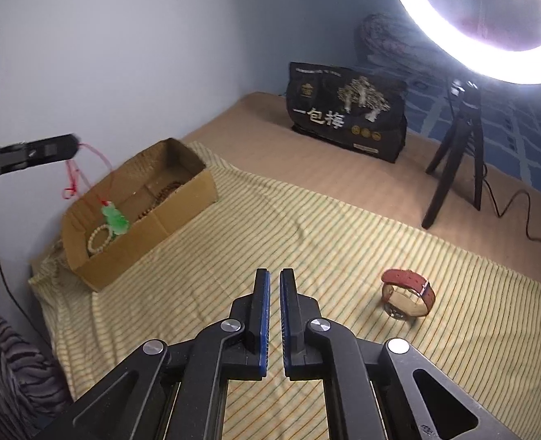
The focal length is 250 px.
At what distance from the camera does the point at (175, 227) appear? Give it in centimetres.
~34.9 cm
For this image, determine the depth of the point at (120, 274). Give it in centimetres.
~31.6 cm
Now determine: the point at (140, 191) or the point at (223, 294), which is farther from the camera?
the point at (140, 191)
Find the distance between the point at (413, 284) and the camera. Give it in centimetres.
~19.8 cm
the depth at the point at (88, 207)? Give it in centimetres.
~37.7 cm
Tell me how far it is between the point at (120, 274) and the point at (223, 294). Give it in centimetres.
~16.9 cm
Camera-to-point at (456, 69) range? Give it in centimetres.
~64.2 cm
